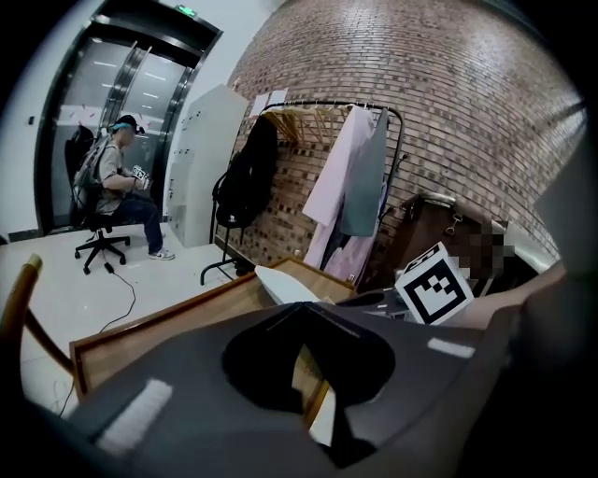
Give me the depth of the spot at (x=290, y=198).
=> Approximately 114.6 cm.
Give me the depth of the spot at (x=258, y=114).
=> Approximately 121.1 cm.
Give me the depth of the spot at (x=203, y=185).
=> Approximately 130.7 cm.
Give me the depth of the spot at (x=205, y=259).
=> Approximately 138.6 cm.
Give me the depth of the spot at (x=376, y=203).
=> Approximately 44.8 cm.
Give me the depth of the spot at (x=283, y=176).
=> Approximately 115.0 cm.
